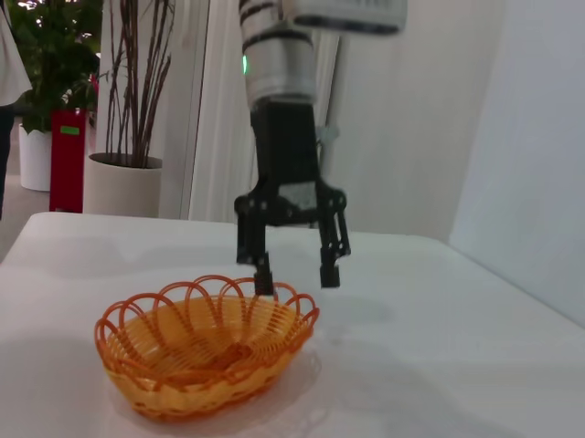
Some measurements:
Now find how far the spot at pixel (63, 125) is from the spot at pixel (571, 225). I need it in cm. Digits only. 267
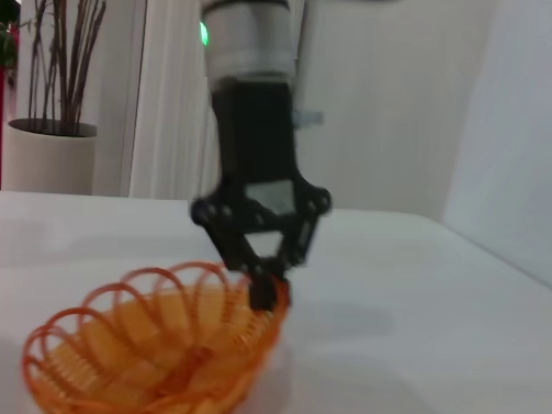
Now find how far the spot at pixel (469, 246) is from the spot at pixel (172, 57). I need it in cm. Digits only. 119
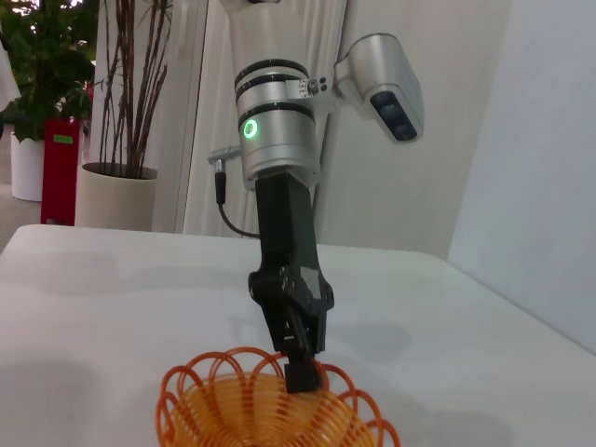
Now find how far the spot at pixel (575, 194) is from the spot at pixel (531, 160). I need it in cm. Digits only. 10
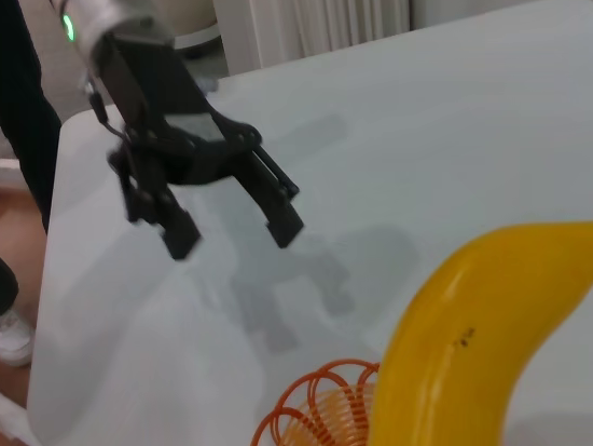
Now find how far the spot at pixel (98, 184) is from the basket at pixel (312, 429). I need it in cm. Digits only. 37
